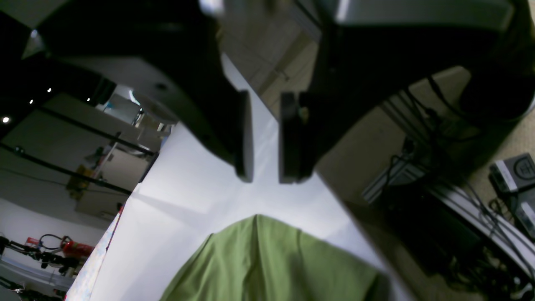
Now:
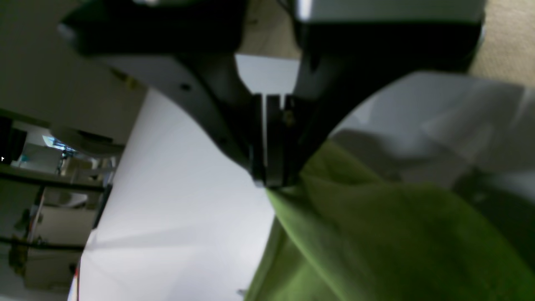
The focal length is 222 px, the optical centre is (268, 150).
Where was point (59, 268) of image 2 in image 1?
[112, 202]
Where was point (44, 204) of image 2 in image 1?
[116, 147]
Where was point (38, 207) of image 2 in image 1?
[111, 148]
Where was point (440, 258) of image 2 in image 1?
[260, 279]
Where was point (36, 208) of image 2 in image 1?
[110, 149]
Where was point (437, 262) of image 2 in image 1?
[258, 280]
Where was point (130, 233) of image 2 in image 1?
[158, 197]
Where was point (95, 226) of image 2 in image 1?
[140, 181]
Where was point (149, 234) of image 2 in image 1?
[166, 203]
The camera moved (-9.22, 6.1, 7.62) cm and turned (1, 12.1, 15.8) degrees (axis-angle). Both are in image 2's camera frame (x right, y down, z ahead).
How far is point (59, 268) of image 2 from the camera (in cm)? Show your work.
In image 1: (112, 202)
Lens distortion: small
Corrected for the turn = (112, 202) rotated by (-1, -12.1, -15.8) degrees = (54, 273)
Disparity in x = 54 - 59 = -5 px, too small to triangulate
Depth by eye: about 282.5 cm
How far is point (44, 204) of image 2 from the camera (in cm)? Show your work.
In image 1: (116, 147)
Lens distortion: small
Corrected for the turn = (116, 147) rotated by (-1, -12.1, -15.8) degrees = (41, 208)
Disparity in y = 208 - 204 = 4 px, too small to triangulate
Depth by eye: about 316.9 cm
